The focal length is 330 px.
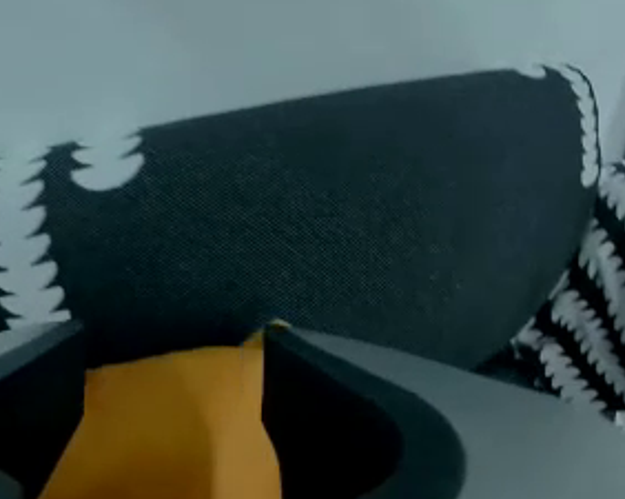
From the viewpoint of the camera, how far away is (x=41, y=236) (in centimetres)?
15.7

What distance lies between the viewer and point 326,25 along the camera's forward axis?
0.24 metres

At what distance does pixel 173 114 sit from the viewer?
0.739ft

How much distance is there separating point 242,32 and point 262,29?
0.052 ft

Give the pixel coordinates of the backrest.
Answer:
[351,202]

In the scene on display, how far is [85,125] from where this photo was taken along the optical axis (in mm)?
198

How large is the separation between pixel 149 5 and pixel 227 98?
0.09m

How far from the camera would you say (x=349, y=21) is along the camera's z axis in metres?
0.24

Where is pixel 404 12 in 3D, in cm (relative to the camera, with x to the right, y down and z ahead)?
(9.4, -19.4, 26.0)

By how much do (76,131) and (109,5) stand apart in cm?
10.1

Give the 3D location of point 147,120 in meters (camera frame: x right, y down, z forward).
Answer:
(-0.120, -0.096, 0.218)

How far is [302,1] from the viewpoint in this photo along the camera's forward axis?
0.720ft

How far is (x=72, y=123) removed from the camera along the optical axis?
192 millimetres

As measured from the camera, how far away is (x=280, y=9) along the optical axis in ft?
0.71
